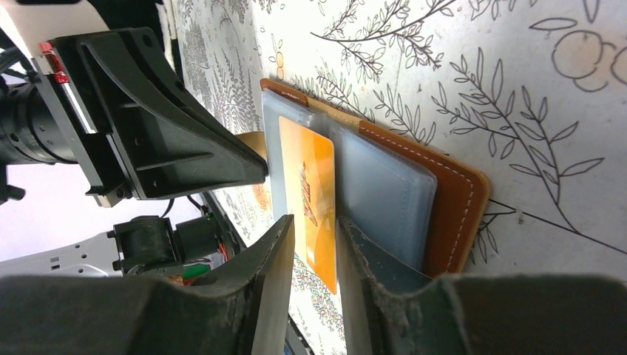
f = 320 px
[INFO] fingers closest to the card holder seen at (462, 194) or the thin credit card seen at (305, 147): The thin credit card.
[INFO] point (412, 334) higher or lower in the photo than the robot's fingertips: Lower.
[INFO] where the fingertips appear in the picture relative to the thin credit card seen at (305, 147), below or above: Below.
